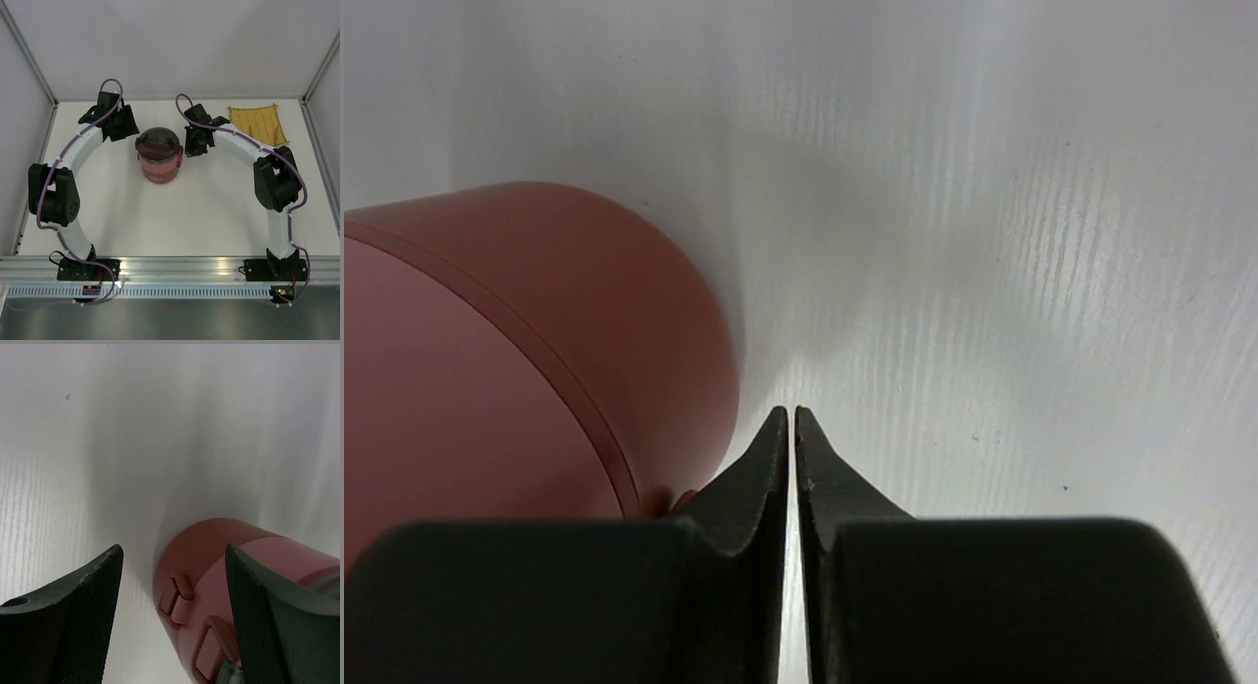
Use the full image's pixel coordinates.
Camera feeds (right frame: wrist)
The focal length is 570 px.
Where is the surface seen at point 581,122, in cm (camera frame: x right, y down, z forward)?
(-7.9, -7.9, 20.0)

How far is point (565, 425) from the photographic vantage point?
0.391ft

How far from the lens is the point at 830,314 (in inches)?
8.08

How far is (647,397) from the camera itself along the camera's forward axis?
14.8 centimetres

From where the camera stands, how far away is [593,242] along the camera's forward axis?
0.544ft

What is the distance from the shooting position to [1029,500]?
0.215 m

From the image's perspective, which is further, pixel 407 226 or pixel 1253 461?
pixel 1253 461

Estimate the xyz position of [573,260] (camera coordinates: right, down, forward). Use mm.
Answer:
(-61, -22, 152)

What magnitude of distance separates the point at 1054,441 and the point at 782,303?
0.111m

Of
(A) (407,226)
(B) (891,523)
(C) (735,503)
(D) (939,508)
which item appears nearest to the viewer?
(B) (891,523)

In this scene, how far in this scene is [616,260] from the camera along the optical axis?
16.7 cm

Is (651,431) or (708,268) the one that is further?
(708,268)

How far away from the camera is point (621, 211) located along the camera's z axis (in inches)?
7.99

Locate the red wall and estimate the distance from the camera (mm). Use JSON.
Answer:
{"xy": [525, 342], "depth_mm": 118}

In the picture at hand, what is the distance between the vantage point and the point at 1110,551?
33mm

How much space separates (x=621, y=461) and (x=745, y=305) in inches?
3.71

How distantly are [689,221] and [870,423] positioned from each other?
0.103 m

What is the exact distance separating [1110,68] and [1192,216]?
0.049 meters
